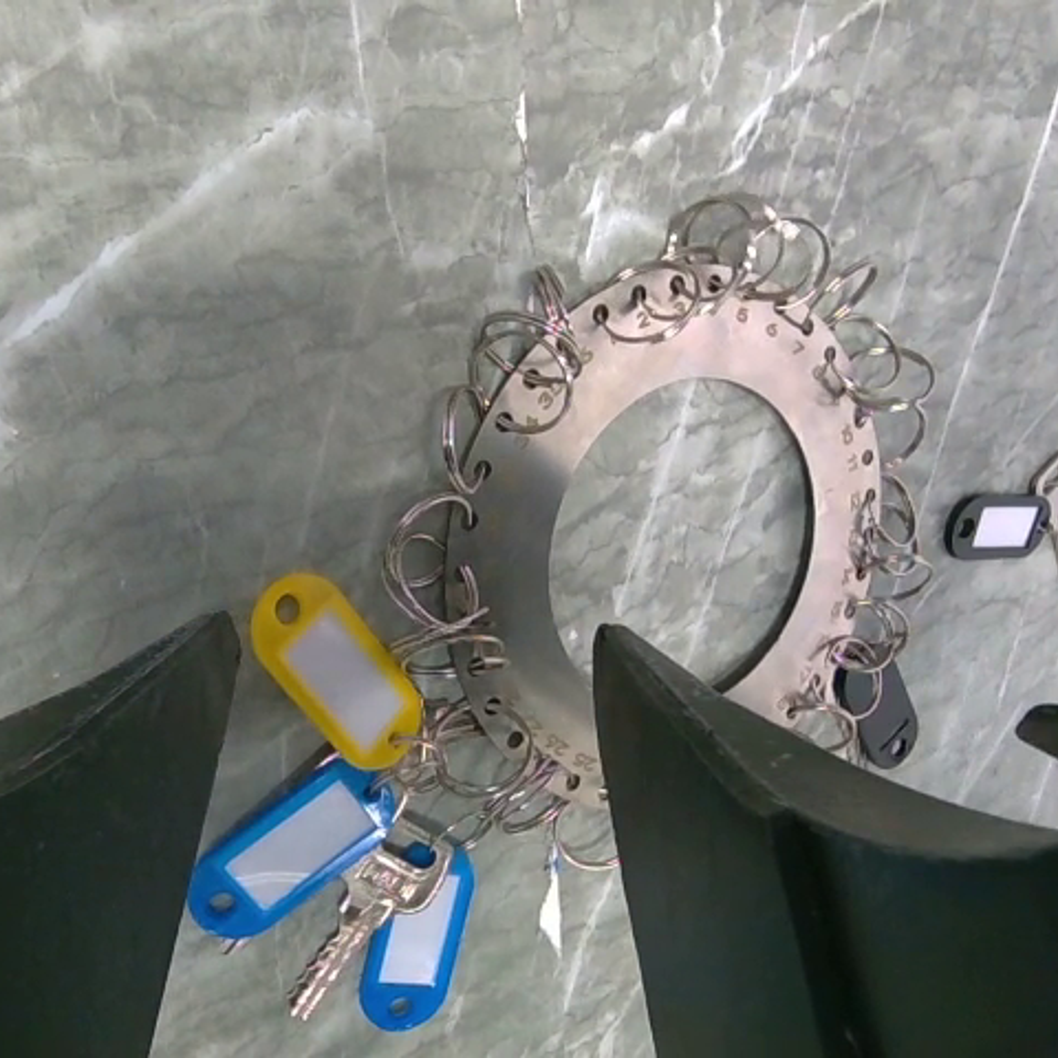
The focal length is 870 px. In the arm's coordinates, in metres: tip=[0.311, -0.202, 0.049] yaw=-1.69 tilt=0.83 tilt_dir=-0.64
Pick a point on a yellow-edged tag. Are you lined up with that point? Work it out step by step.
Yellow-edged tag: pixel (311, 640)
Spot straight below the gripper: (341, 595)
Offset right in the picture ≈ -0.007 m
Offset up in the picture ≈ -0.008 m
Picture right, in the arm's axes = (cos(yaw), sin(yaw)) = (cos(-1.69), sin(-1.69)) = (-0.119, -0.993)
Picture up, in the arm's axes = (-sin(yaw), cos(yaw)) = (0.993, -0.119)
Move = offset right × picture right + offset up × picture up = -0.007 × (-0.119, -0.993) + (-0.008) × (0.993, -0.119) = (-0.007, 0.008) m
Target = tip + move = (0.311, -0.202) + (-0.007, 0.008) = (0.304, -0.194) m
Length of the move = √((-0.007)² + 0.008²) = 0.011 m
Lined up (within 0.02 m)? 0.011 < 0.02, so yes
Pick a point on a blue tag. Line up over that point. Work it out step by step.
Blue tag: pixel (331, 821)
Spot straight below the gripper: (341, 595)
Offset right in the picture ≈ -0.003 m
Offset up in the picture ≈ -0.051 m
Picture right, in the arm's axes = (cos(yaw), sin(yaw)) = (cos(-1.69), sin(-1.69)) = (-0.119, -0.993)
Picture up, in the arm's axes = (-sin(yaw), cos(yaw)) = (0.993, -0.119)
Move = offset right × picture right + offset up × picture up = -0.003 × (-0.119, -0.993) + (-0.051) × (0.993, -0.119) = (-0.050, 0.009) m
Target = tip + move = (0.311, -0.202) + (-0.050, 0.009) = (0.261, -0.193) m
Length of the move = √((-0.050)² + 0.009²) = 0.051 m
Already lined up (within 0.02 m)? 0.051 ≥ 0.02, so no
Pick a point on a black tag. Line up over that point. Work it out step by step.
Black tag: pixel (891, 728)
Spot straight below the gripper: (341, 595)
Offset right in the picture ≈ 0.188 m
Offset up in the picture ≈ -0.066 m
Picture right, in the arm's axes = (cos(yaw), sin(yaw)) = (cos(-1.69), sin(-1.69)) = (-0.119, -0.993)
Picture up, in the arm's axes = (-sin(yaw), cos(yaw)) = (0.993, -0.119)
Move = offset right × picture right + offset up × picture up = 0.188 × (-0.119, -0.993) + (-0.066) × (0.993, -0.119) = (-0.088, -0.179) m
Target = tip + move = (0.311, -0.202) + (-0.088, -0.179) = (0.223, -0.381) m
Length of the move = √((-0.088)² + (-0.179)²) = 0.199 m
Already lined up (within 0.02 m)? 0.199 ≥ 0.02, so no
